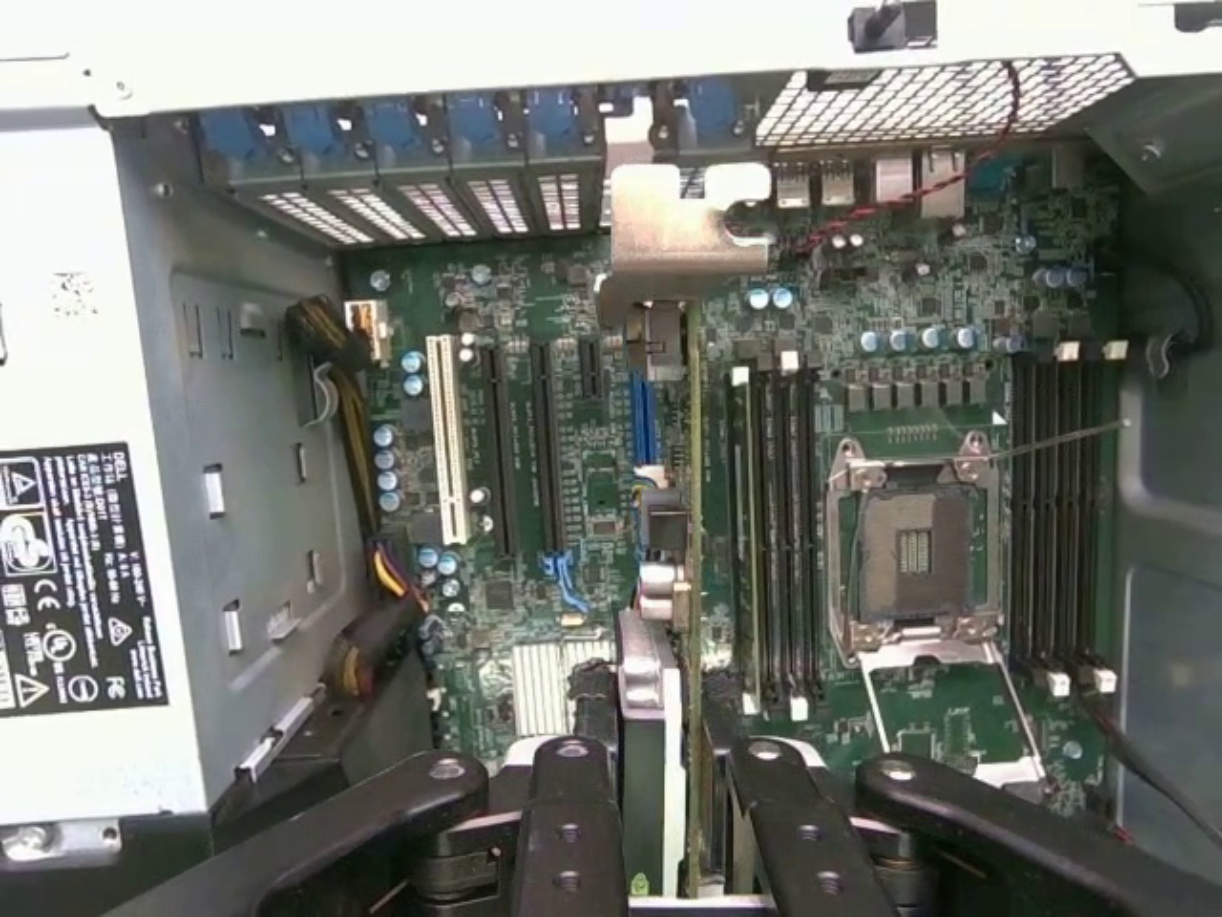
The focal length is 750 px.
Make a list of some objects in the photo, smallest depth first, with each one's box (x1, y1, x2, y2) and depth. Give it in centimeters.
1. blue plastic slot: [199, 109, 265, 160]; 18.8 cm
2. blue plastic slot: [361, 99, 422, 149]; 18.8 cm
3. blue plastic slot: [281, 103, 346, 159]; 18.8 cm
4. blue plastic slot: [447, 94, 502, 151]; 18.9 cm
5. blue plastic slot: [527, 88, 580, 155]; 19.1 cm
6. blue plastic slot: [687, 78, 741, 139]; 19.1 cm
7. black cable bundle: [284, 296, 378, 539]; 24.4 cm
8. white pci slot: [426, 334, 470, 544]; 30.5 cm
9. black ram slot: [577, 338, 605, 399]; 30.7 cm
10. black ram slot: [481, 346, 519, 556]; 30.7 cm
11. black ram slot: [531, 342, 567, 554]; 31.2 cm
12. green computer motherboard: [346, 160, 1119, 812]; 31.4 cm
13. black ram slot: [1035, 363, 1058, 667]; 31.7 cm
14. black ram slot: [771, 376, 800, 699]; 31.9 cm
15. black ram slot: [1075, 363, 1115, 657]; 32.0 cm
16. black ram slot: [1010, 359, 1033, 669]; 32.7 cm
17. silver cpu socket: [825, 432, 1001, 665]; 32.8 cm
18. black ram slot: [794, 371, 821, 701]; 32.9 cm
19. black ram slot: [750, 374, 783, 707]; 32.9 cm

